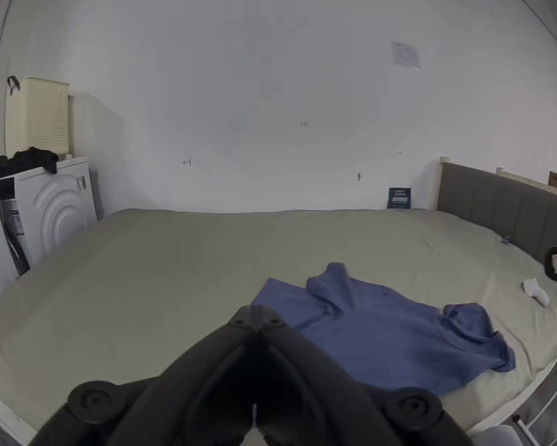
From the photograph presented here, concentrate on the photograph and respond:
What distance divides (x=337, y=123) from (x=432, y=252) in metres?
0.822

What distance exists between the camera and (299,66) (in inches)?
41.48

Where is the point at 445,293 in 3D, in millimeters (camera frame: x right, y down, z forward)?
(477, 203, 537)

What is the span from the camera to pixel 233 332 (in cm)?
8.6

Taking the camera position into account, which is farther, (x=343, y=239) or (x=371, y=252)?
(x=343, y=239)

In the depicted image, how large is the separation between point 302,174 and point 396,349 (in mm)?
1019

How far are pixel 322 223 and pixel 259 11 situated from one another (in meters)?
1.202

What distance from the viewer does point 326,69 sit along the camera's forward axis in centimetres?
107.1

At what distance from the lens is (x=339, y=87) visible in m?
1.110

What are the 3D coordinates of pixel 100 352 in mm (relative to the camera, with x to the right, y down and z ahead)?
(-344, 266, 319)

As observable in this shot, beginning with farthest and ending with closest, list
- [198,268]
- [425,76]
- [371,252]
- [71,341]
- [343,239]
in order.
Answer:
[425,76] → [343,239] → [371,252] → [198,268] → [71,341]

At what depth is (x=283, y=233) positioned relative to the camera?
0.922 m

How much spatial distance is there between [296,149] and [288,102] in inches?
10.37

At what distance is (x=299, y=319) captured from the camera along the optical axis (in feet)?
1.551

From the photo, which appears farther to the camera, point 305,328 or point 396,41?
point 396,41

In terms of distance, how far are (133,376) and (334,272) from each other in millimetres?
545

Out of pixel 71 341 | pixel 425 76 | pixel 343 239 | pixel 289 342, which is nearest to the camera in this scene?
pixel 289 342

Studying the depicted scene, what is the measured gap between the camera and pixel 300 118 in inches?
45.38

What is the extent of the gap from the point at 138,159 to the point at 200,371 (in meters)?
1.384

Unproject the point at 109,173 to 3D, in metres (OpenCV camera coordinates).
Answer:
(-1.026, -0.296, 1.133)

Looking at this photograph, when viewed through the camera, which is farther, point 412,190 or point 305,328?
point 412,190

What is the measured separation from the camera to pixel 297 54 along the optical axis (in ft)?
3.378

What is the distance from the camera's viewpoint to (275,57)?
102.6cm
